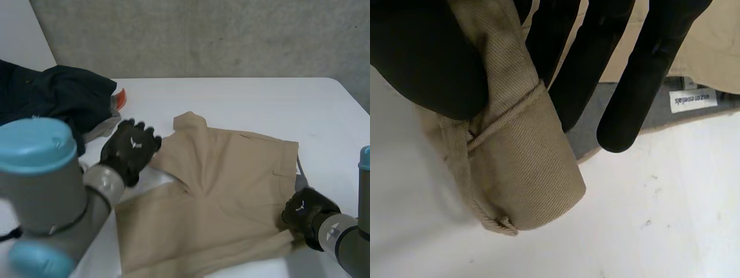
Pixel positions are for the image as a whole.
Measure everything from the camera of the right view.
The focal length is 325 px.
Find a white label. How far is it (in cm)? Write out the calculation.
Location: (691, 100)
Edge pixels: (692, 89), (695, 110)
Apparent size = √((695 - 692)² + (110 - 89)²) = 21 px
Real size ≈ 1.8 cm
Distance = focal length × real size / apparent size = 325 × 1.8 / 21 = 27.9 cm
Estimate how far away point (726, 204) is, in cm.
29.2
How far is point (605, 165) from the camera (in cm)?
21.9
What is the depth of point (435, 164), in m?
0.16
